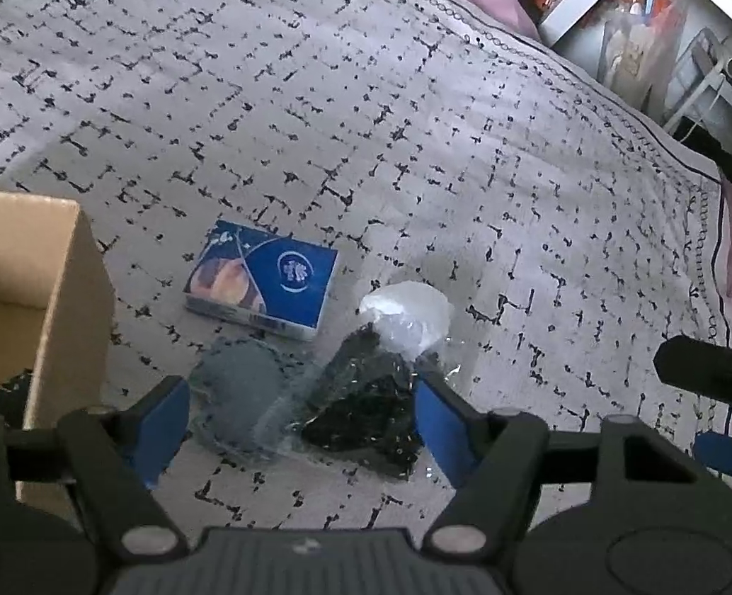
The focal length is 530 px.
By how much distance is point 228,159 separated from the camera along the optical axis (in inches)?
12.64

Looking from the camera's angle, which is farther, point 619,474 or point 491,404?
point 491,404

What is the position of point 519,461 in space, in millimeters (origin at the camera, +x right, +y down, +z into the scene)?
(26, 28, 84)

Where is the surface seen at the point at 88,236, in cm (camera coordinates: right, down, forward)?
(-10.5, -2.2, 18.1)

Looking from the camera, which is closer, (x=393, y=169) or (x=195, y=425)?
(x=195, y=425)

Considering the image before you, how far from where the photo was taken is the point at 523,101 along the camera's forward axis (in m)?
0.485

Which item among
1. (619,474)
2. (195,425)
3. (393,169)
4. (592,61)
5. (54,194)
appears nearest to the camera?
(619,474)

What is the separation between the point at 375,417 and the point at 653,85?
930mm

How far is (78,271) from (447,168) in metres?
0.290

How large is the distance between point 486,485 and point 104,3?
0.472 metres

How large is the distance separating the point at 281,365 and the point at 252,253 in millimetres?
62

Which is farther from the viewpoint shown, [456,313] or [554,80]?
[554,80]

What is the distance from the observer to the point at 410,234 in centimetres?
33.5

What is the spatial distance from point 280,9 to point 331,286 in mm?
299

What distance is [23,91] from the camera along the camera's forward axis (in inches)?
11.67

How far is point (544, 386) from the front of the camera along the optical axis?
31.4 centimetres

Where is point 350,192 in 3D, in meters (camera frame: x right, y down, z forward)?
(-0.010, -0.069, 0.340)

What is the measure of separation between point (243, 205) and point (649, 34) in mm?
870

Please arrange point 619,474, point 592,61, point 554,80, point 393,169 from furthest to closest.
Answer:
point 592,61 → point 554,80 → point 393,169 → point 619,474

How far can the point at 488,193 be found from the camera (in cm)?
38.4

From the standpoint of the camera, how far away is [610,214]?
1.414 ft

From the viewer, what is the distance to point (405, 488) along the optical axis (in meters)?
0.255

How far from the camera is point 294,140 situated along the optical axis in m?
0.356
